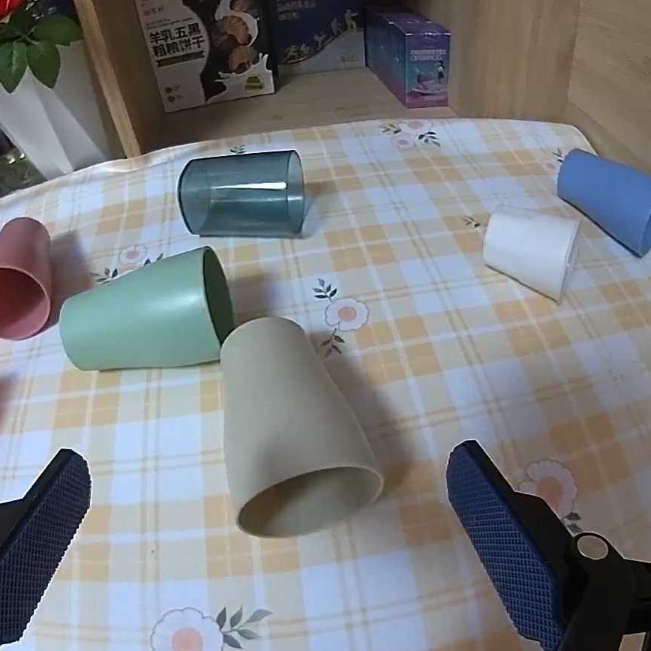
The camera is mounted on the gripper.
Which way, right or left, should the robot turn its wrist to bring the white cup near (532, 245) to the middle of the picture? -> right
From the camera's view, does putting your hand on the right side of the blue cup near (628, 202) and pushing move the blue cup near (628, 202) toward the brown cup near (7, 300)? -> yes
If the teal cup near (169, 313) tows the white cup near (532, 245) behind it, which way is the pair heading in the image, right or left? -> left
Nudging the white pot near (56, 127) so it sits further from the image's vertical centre line means moving it which way, left or right? -> left
If the brown cup near (7, 300) were pushed sideways toward the image's nearest edge, would it go left or right? -> left
